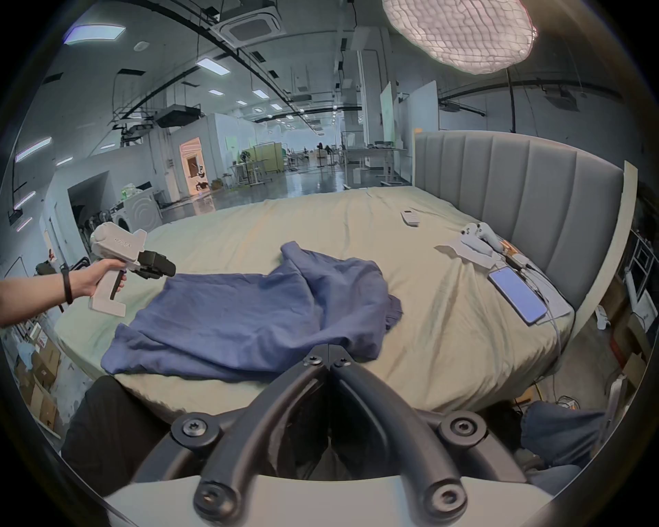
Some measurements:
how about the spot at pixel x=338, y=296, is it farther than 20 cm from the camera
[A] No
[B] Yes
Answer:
B
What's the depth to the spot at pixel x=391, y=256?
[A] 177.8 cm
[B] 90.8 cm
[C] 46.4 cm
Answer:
C
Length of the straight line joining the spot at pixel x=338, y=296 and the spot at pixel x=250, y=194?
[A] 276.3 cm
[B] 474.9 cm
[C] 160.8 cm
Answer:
B
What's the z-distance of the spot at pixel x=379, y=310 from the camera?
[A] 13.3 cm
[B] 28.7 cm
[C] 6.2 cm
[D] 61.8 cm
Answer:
B
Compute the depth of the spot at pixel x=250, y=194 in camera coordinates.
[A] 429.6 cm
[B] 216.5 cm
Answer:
A
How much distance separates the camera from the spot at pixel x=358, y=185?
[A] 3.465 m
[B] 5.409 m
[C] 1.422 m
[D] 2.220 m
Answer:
A
